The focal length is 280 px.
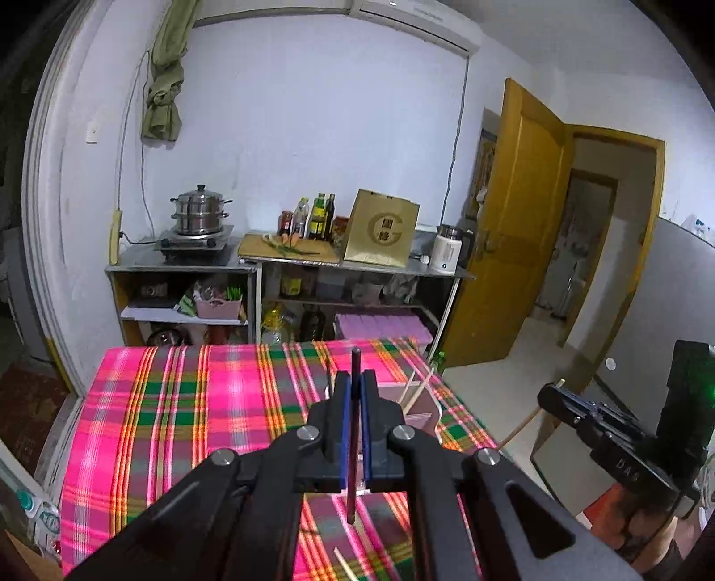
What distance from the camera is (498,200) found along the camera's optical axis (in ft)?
4.315

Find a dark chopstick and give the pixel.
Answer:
[354, 429]

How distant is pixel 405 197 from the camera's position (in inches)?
62.07

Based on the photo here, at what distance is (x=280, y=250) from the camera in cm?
115.3

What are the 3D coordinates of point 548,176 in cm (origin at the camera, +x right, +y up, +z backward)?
(129.8, 86.6, -133.3)

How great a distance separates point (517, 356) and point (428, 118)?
2.069 meters

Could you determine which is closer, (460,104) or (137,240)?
(137,240)

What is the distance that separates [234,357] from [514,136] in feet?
5.564

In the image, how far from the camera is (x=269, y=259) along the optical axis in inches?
42.27

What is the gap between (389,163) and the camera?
1.456 metres

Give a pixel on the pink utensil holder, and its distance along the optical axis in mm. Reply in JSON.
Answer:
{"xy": [422, 409], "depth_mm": 365}

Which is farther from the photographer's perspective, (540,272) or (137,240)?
(540,272)

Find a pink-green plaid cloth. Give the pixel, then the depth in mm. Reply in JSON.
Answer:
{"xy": [179, 402], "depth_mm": 402}

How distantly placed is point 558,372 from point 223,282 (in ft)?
9.035

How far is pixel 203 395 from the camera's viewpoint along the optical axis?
435 mm

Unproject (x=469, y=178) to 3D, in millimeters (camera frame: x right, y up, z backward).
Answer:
(790, 874, -1609)

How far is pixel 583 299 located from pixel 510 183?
193.6 centimetres

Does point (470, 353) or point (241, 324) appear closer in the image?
point (241, 324)

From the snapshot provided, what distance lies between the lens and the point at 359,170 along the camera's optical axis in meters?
1.436

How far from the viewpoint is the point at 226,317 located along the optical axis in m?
1.148
